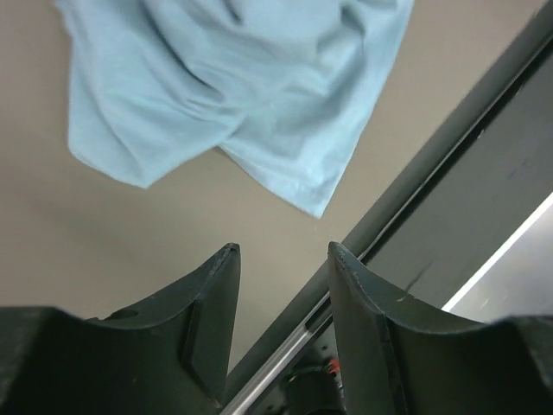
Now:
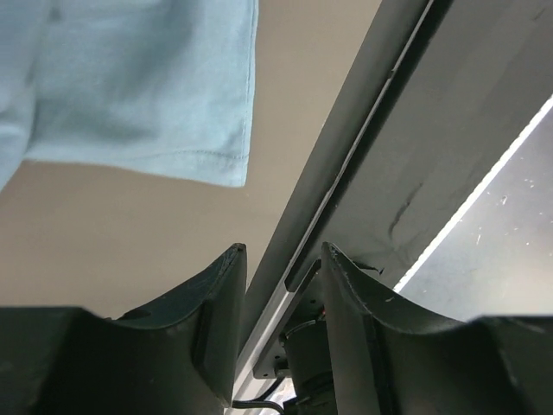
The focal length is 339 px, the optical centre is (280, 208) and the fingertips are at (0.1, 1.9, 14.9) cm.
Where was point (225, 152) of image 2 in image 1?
[317, 191]
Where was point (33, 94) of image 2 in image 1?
[247, 112]
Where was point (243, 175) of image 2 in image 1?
[322, 210]
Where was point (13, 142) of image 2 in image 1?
[225, 129]
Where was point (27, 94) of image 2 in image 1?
[245, 110]
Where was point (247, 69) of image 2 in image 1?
[352, 144]
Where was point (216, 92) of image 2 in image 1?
[331, 151]
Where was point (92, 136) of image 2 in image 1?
[260, 146]
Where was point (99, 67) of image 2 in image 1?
[278, 113]
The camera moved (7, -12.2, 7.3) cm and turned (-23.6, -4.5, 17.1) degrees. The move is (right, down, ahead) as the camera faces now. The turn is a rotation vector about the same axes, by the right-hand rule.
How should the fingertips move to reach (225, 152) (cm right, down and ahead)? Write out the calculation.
In image 1: (317, 191)
Lens distortion: small
Corrected for the turn = (317, 191) rotated by (23.6, 4.5, -17.1) degrees = (320, 24)
Disparity in y = 24 - 152 = -128 px
Pixels from centre = 24 - 208 = -184 px
Depth = (focal length · move down - pixels from centre · move ahead) / disparity = (339 · (-12.2) - (-184) · 7.3) / (-128) = (-4135.8 - (-1343.2)) / (-128) = -2792.6 / (-128) = 21.8 cm
Right of the camera = (x - centre x) · depth / focal length = (225 - 280) · 21.8 / 339 = -3.5 cm
Down from the camera = (y - centre y) · depth / focal length = (152 - 208) · 21.8 / 339 = -3.6 cm
From the fingertips = (right, down, depth) - fingertips = (-3.5, -3.6, 21.8) - (0.1, 1.9, 14.9) = (-3.6, -5.5, 6.9) cm
Would the fingertips close on that exact spot? no
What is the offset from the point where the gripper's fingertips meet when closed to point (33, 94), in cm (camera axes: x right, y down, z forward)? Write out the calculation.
In image 1: (247, 112)
Lens distortion: small
Corrected for the turn = (247, 112) rotated by (23.6, 4.5, -17.1) degrees = (212, -51)
Disparity in x = 212 - 33 = 179 px
Pixels from centre = 212 - 280 = -68 px
Depth = (focal length · move right - pixels from centre · move ahead) / disparity = (339 · 7 - (-68) · 7.3) / 179 = (2373 - (-496.4)) / 179 = 2869.4 / 179 = 16.0 cm
Right of the camera ≈ -11.9 cm
Down from the camera ≈ -5.4 cm
From the fingertips = (right, down, depth) - fingertips = (-11.9, -5.4, 16.0) - (0.1, 1.9, 14.9) = (-12.0, -7.3, 1.1) cm
Would the fingertips close on that exact spot? no
